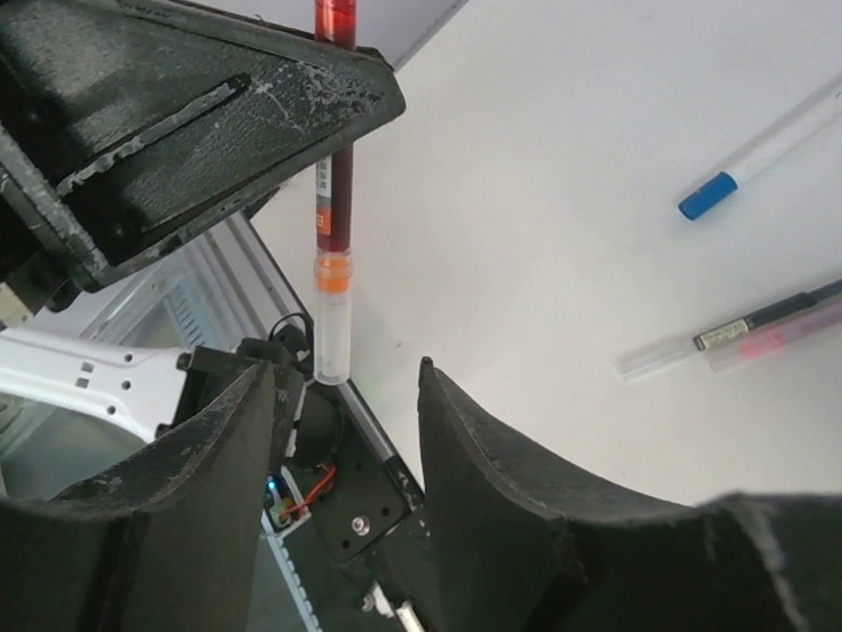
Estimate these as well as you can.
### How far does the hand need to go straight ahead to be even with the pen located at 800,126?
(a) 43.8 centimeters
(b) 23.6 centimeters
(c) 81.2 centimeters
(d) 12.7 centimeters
b

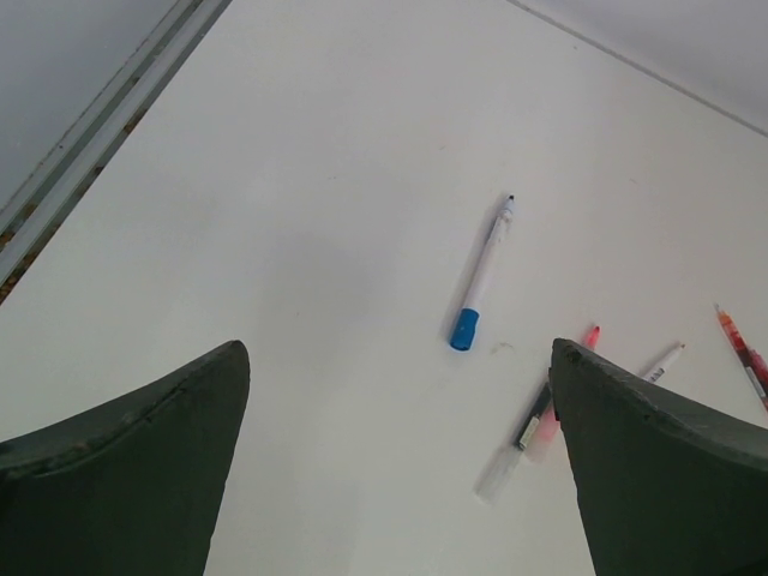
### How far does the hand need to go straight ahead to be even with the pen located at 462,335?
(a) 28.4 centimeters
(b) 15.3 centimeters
b

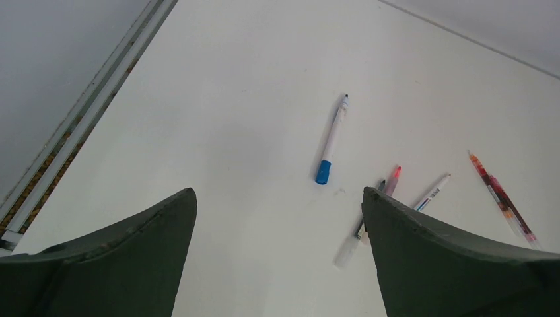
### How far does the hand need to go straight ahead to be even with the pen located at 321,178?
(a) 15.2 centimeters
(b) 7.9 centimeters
a

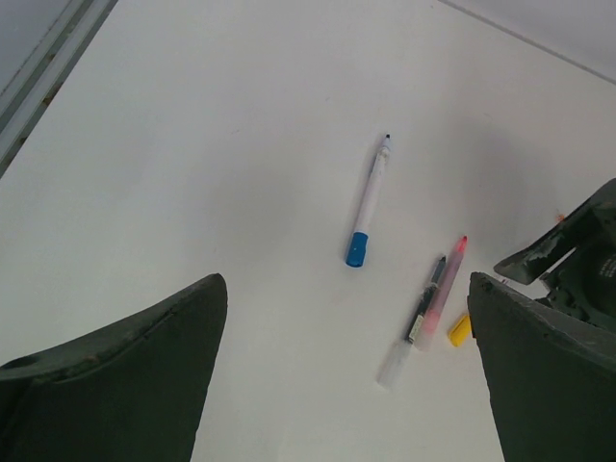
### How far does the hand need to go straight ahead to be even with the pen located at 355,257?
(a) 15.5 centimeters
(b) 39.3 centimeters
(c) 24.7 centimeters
a

